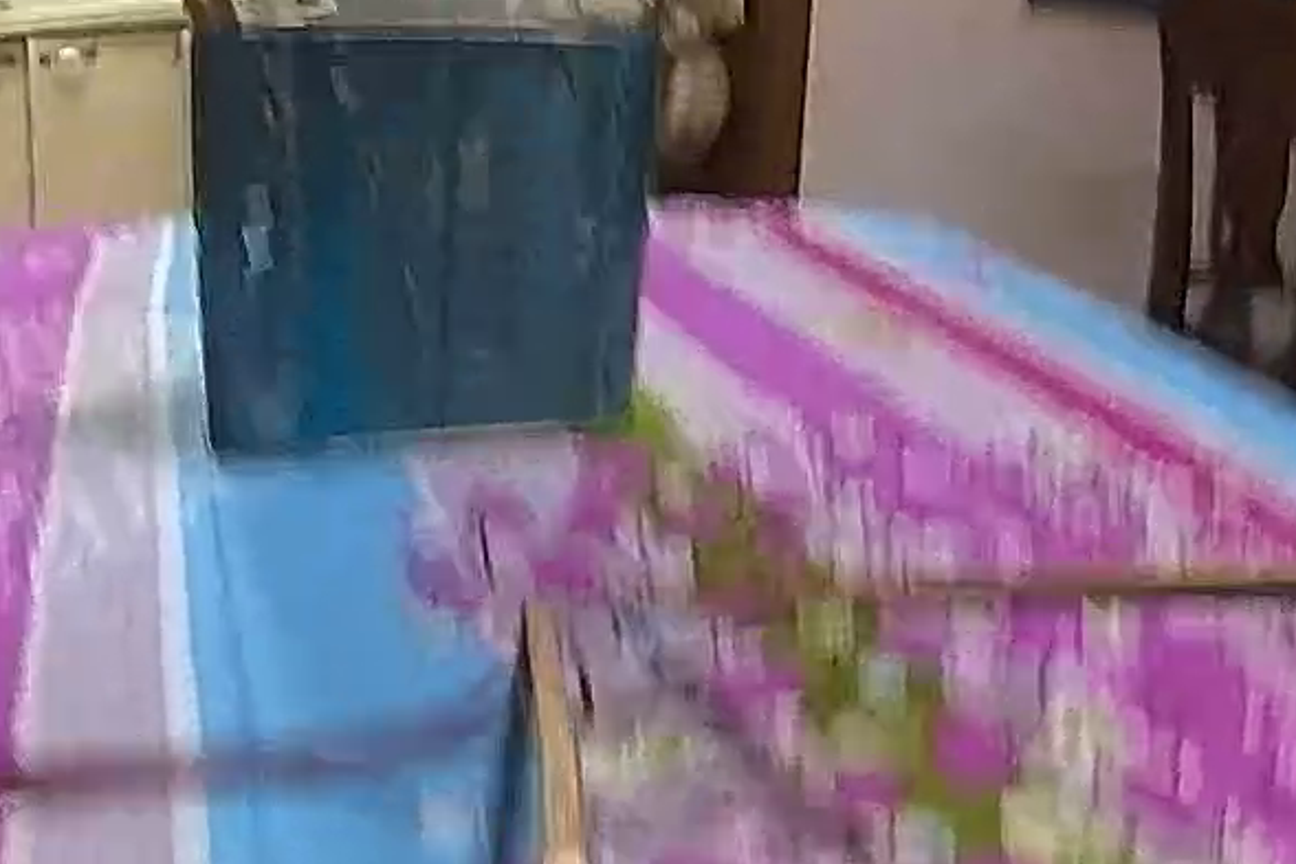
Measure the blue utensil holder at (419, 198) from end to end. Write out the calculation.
Physical size ≈ 14.4 cm
Opposite edges: (198, 235), (648, 210)
Apparent size = √((648 - 198)² + (235 - 210)²) = 451 px
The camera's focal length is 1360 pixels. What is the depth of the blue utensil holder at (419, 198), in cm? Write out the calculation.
Distance from the camera = focal length × physical size / apparent size = 1360 × 14.4 / 451 = 43.4 cm
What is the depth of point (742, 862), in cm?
26.1
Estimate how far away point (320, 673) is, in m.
0.316
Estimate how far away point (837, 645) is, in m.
0.339
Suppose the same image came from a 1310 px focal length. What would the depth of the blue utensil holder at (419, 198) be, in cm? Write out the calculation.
Distance from the camera = focal length × physical size / apparent size = 1310 × 14.4 / 451 = 41.8 cm
